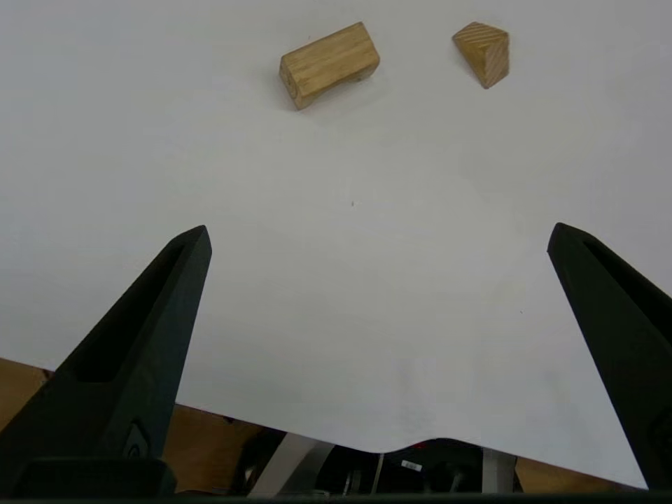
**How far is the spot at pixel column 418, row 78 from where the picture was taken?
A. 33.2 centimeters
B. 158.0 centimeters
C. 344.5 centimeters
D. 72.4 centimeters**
A

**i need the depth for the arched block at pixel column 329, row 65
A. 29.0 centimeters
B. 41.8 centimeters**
A

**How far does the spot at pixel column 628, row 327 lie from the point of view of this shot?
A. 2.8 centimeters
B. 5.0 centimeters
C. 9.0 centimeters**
C

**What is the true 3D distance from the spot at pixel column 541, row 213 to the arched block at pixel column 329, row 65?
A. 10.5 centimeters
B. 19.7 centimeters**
B

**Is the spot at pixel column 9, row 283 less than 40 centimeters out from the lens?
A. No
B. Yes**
B

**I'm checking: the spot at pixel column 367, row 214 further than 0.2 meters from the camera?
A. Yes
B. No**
A

